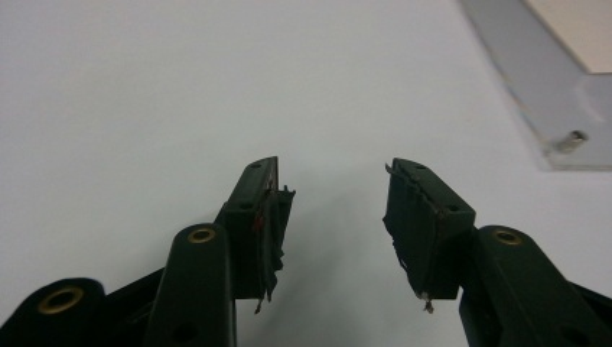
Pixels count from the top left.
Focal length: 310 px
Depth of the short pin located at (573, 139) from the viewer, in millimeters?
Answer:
roughly 200 millimeters
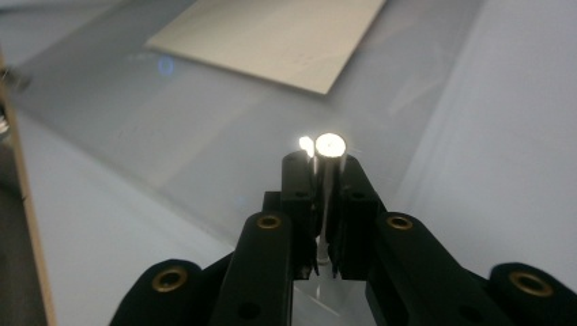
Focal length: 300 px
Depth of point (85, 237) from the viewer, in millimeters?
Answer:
roughly 135 millimeters
